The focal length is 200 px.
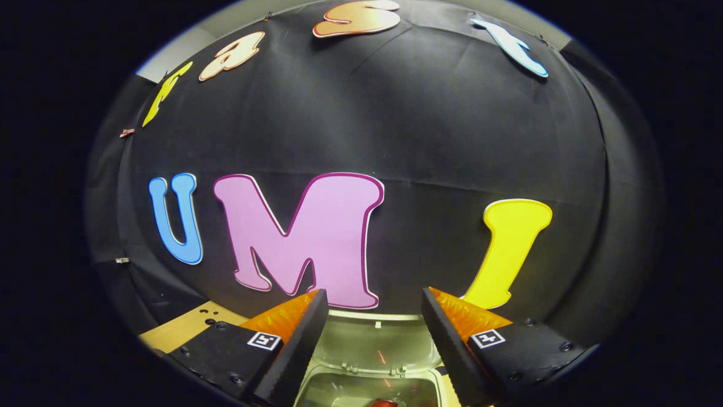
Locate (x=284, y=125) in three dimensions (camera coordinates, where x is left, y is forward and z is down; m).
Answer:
(0.132, 0.291, -0.150)

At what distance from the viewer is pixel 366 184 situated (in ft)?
0.95

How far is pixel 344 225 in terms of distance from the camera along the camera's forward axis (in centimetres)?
30.6

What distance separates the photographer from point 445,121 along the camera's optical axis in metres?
0.26

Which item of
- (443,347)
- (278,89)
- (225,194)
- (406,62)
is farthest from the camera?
(225,194)

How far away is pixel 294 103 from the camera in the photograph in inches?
11.11

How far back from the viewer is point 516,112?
0.746 ft

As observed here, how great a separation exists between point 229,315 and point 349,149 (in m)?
0.87

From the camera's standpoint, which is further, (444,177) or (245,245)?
(245,245)

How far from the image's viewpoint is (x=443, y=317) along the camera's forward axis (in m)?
0.09

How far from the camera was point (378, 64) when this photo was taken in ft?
0.83

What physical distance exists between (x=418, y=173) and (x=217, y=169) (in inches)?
15.27

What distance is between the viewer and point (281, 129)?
29.3 centimetres

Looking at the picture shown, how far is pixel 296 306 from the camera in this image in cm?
10.7

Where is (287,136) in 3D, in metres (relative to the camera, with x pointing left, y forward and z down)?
(0.123, 0.293, -0.126)

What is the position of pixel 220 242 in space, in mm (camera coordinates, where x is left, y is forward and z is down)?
(331, 360, 99)

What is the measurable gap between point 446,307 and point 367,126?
0.27m

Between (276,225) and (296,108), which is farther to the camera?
(276,225)

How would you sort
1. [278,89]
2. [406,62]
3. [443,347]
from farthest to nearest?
[278,89] → [406,62] → [443,347]

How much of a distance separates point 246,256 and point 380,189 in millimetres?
321

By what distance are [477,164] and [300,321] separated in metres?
0.31

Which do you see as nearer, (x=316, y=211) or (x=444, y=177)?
(x=444, y=177)

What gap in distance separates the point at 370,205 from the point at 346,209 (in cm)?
3.7
